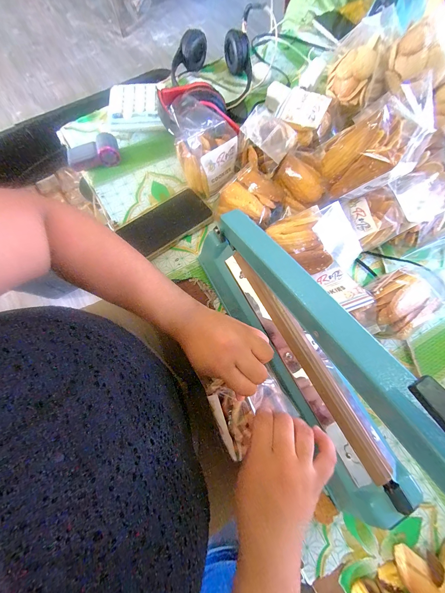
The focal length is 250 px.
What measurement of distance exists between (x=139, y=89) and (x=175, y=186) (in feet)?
0.814

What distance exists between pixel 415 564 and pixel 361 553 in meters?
0.059

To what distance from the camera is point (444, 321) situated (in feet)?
1.324

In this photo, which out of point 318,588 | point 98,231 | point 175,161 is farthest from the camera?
point 175,161

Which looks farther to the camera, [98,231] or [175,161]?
[175,161]

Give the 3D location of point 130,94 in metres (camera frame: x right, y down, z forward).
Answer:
(-0.193, -0.425, 0.518)

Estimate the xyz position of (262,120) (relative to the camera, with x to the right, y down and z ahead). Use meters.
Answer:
(0.061, -0.268, 0.375)

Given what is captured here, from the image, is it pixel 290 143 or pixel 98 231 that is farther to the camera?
pixel 290 143

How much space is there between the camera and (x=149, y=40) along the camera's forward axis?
155.2 centimetres

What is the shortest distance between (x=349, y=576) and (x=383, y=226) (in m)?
0.453

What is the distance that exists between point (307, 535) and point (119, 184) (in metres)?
0.616

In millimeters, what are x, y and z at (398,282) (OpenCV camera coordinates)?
(241, -20, 339)

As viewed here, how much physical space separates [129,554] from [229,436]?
0.124 metres

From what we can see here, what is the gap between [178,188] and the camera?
0.463m

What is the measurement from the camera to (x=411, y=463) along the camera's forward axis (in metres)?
0.345

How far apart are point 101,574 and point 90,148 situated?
571mm

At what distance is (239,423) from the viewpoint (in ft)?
0.909

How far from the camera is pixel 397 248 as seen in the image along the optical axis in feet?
1.420

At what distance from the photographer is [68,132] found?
50.9 cm

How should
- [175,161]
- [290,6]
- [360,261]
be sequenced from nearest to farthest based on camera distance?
[360,261]
[175,161]
[290,6]

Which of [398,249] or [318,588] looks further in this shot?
[398,249]

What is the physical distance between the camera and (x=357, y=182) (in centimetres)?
32.0

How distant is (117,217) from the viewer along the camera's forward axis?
0.444 meters
